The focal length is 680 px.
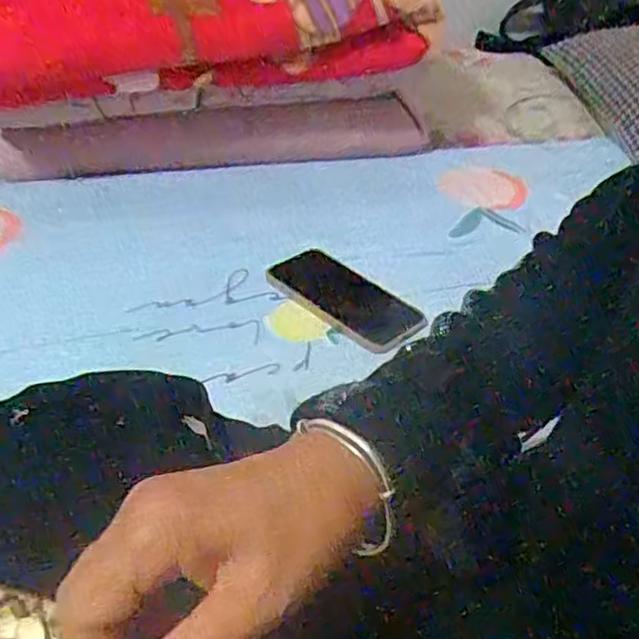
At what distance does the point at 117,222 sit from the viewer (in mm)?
764

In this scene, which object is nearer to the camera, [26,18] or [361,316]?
[361,316]

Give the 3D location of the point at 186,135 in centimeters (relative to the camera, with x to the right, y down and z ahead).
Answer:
(-17.2, -24.0, 92.8)

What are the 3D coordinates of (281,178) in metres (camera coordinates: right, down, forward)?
(-0.046, -0.176, 0.877)

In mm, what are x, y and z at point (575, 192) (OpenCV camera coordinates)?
(340, -167, 887)

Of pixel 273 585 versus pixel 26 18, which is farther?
pixel 26 18

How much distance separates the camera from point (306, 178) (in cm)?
88.4

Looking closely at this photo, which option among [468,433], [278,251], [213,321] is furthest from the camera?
[278,251]

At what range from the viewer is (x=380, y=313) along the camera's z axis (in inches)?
27.09

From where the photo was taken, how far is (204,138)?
95.4 cm

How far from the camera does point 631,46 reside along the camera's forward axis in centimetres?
121.3

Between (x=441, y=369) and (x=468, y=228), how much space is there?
1.792 feet

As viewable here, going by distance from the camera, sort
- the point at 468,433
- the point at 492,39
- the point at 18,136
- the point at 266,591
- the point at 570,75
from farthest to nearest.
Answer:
1. the point at 492,39
2. the point at 570,75
3. the point at 18,136
4. the point at 468,433
5. the point at 266,591

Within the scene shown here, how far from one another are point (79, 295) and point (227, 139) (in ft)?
1.172

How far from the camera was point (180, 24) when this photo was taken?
819 millimetres

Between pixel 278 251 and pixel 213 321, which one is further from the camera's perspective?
pixel 278 251

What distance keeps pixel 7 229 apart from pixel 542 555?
2.226 feet

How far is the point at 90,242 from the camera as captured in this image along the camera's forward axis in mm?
750

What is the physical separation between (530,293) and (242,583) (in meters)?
0.179

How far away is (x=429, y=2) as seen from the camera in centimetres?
82.8

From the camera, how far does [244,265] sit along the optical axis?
74.6 centimetres

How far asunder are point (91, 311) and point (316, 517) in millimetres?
505

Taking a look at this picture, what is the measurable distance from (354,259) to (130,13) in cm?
35.9
